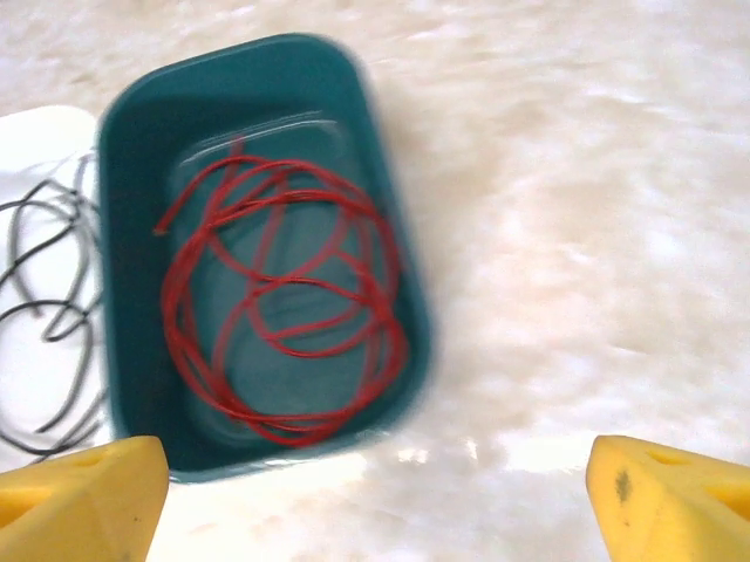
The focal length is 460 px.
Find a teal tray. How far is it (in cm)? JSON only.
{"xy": [285, 93], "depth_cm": 31.8}
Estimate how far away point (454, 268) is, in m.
0.29
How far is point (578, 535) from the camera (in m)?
0.24
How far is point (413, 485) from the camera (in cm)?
25.6
